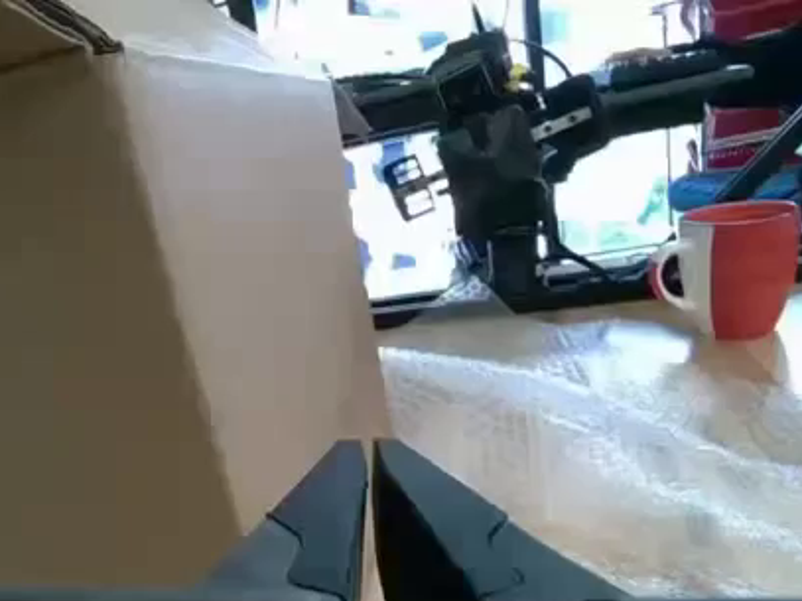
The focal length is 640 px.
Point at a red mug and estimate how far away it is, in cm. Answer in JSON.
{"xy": [735, 247], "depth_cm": 50.1}
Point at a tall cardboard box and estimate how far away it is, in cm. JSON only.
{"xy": [26, 365], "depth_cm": 19.9}
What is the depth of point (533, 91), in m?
0.559
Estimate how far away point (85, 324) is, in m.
0.191
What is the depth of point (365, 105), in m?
0.564
